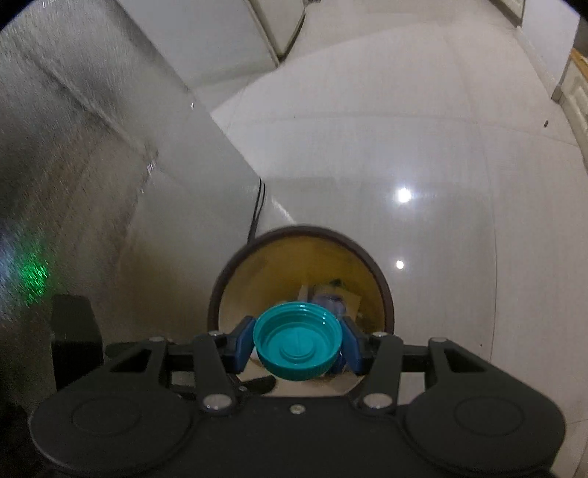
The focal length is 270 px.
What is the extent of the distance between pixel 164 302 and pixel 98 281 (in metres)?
0.14

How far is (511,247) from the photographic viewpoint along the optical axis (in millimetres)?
491

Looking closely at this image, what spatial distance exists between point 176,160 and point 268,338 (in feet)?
1.23

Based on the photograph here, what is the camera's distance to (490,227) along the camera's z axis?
519 mm

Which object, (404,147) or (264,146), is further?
(264,146)

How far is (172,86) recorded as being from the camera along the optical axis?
35.1 cm

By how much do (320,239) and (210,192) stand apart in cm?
25.5

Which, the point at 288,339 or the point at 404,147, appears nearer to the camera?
the point at 288,339

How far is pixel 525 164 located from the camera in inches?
20.47

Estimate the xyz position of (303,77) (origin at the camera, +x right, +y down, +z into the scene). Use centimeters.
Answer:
(1.2, -63.4, 82.7)

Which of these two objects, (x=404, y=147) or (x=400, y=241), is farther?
(x=404, y=147)

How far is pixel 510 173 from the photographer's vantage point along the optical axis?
0.53 meters

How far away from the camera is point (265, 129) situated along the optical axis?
79.5 cm

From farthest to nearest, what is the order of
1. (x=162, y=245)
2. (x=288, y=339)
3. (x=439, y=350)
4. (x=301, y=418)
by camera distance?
(x=162, y=245), (x=288, y=339), (x=439, y=350), (x=301, y=418)

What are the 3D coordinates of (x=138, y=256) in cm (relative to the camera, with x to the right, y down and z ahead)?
(-23.2, 0.1, 34.4)

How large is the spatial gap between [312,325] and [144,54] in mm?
438

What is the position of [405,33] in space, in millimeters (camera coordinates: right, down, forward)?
(428, -908, 777)

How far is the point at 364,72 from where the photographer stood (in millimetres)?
758

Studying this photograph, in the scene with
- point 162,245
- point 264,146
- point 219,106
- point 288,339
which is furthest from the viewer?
point 219,106

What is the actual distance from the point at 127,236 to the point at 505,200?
30.38 inches

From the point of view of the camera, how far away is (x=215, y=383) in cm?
6.4

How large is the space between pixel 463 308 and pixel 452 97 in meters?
0.62

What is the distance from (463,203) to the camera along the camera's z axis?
1.820ft
